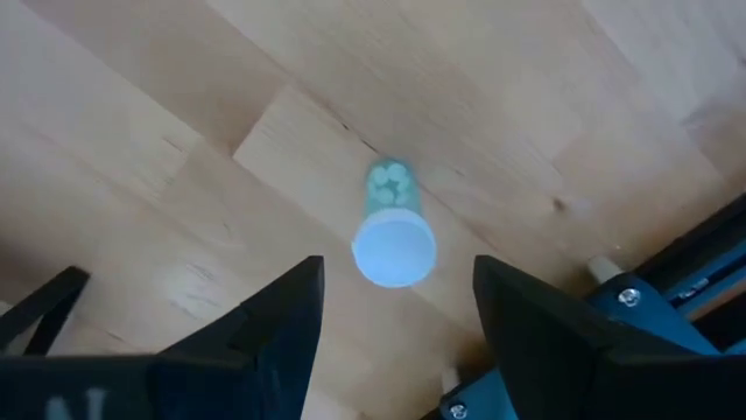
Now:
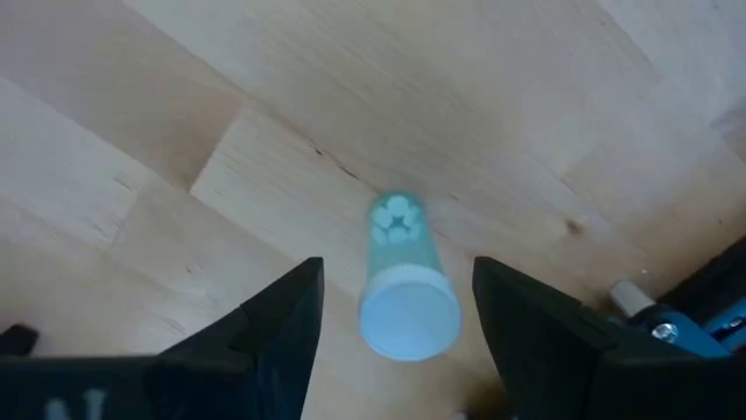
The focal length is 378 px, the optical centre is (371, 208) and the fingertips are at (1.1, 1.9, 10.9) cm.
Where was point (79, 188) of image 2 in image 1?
[136, 147]
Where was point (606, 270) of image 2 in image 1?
[585, 244]
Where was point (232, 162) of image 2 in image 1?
[269, 130]
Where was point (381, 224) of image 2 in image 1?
[378, 181]
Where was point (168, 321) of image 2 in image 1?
[200, 269]
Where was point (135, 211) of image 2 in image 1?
[183, 170]
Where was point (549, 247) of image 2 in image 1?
[536, 221]
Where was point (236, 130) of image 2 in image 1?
[276, 104]
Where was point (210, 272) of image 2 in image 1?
[241, 226]
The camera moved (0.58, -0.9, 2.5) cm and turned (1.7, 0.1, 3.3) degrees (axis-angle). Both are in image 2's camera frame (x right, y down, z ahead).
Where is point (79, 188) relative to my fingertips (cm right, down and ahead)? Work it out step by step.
In image 1: (136, 147)
Lens distortion: small
Corrected for the turn = (136, 147) rotated by (-1.7, -0.1, -3.3) degrees = (133, 172)
Shift in x = 133 - 79 = 54 px
Pixels from centre = 133 - 371 = -238 px
Depth = (focal length * move right - pixels from centre * move ahead) / shift = (378 * 0.58 - (-238) * 2.5) / 54 = (219.24 - (-595)) / 54 = 814.24 / 54 = 15.1 cm
Right of the camera = (x - centre x) * depth / focal length = (79 - 371) * 15.1 / 378 = -11.7 cm
Down from the camera = (y - centre y) * depth / focal length = (188 - 208) * 15.1 / 378 = -0.8 cm
Offset = (right, down, depth) - fingertips = (-11.7, -0.8, 15.1) - (1.1, 1.9, 10.9) = (-12.8, -2.7, 4.2) cm
Between the fingers? no
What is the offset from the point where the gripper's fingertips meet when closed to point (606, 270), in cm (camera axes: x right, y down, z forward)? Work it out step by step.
In image 1: (585, 244)
Lens distortion: small
Corrected for the turn = (585, 244) rotated by (-1.7, -0.1, -3.3) degrees = (587, 243)
Shift in y = 243 - 270 = -27 px
Pixels from centre = 243 - 208 = 35 px
Depth = (focal length * move down - pixels from centre * move ahead) / shift = (378 * (-0.9) - 35 * 2.5) / (-27) = (-340.2 - 87.5) / (-27) = -427.7 / (-27) = 15.8 cm
Right of the camera = (x - centre x) * depth / focal length = (606 - 371) * 15.8 / 378 = 9.8 cm
Down from the camera = (y - centre y) * depth / focal length = (270 - 208) * 15.8 / 378 = 2.6 cm
Offset = (right, down, depth) - fingertips = (9.8, 2.6, 15.8) - (1.1, 1.9, 10.9) = (8.7, 0.7, 4.9) cm
Between the fingers? no
